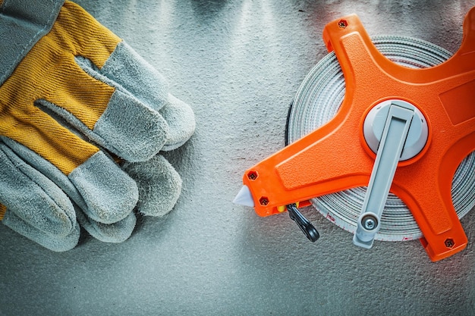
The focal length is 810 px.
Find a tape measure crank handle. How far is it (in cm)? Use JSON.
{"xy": [383, 173], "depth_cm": 56.5}
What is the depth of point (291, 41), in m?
0.648
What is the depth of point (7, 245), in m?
0.630
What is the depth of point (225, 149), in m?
0.637
